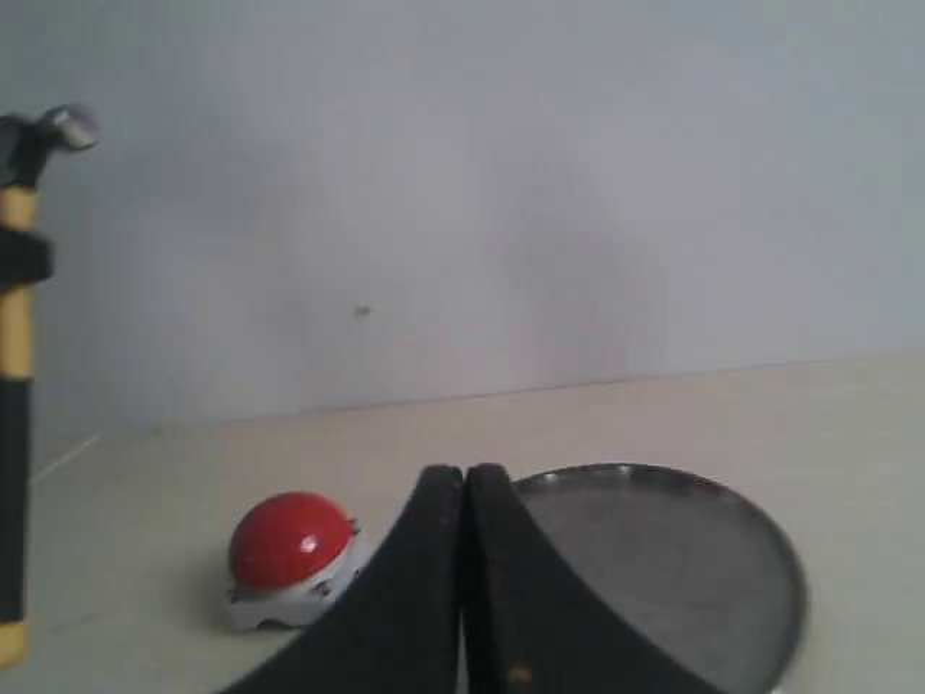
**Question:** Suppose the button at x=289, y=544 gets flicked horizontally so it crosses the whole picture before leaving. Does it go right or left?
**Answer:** right

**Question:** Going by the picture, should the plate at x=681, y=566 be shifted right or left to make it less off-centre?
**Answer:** left

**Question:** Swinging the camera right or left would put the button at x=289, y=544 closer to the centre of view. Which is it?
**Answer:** left

